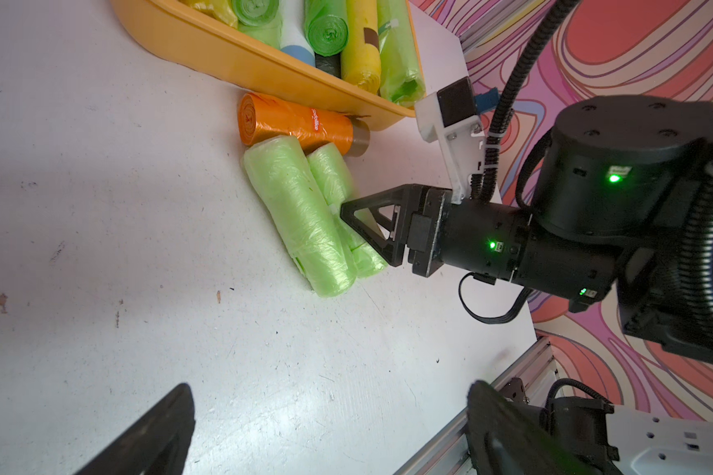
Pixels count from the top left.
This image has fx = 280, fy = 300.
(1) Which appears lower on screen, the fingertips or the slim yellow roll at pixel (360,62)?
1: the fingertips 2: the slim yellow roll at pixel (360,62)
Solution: 1
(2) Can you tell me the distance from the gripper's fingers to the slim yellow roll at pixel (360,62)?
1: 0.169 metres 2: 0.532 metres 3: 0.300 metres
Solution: 3
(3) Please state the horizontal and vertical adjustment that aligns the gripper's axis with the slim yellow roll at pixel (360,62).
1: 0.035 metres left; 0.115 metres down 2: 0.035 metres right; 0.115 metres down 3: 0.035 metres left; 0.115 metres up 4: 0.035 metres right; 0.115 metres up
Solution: 4
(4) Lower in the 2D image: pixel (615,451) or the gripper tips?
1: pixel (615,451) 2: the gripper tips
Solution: 1
